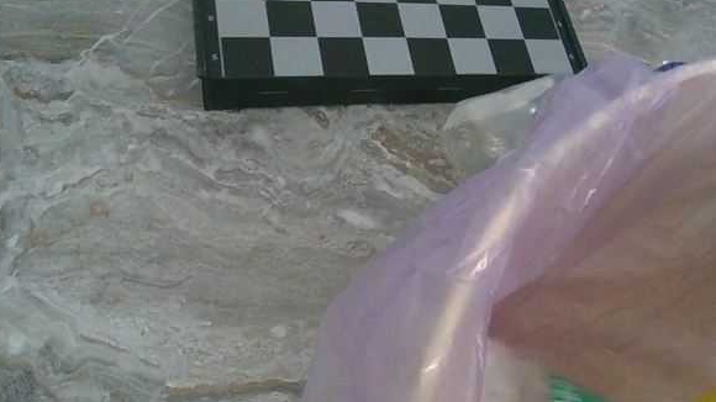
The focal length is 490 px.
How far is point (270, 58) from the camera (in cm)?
39.5
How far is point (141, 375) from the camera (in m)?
0.34
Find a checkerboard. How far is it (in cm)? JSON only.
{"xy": [285, 38], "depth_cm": 40.4}
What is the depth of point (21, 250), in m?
0.35
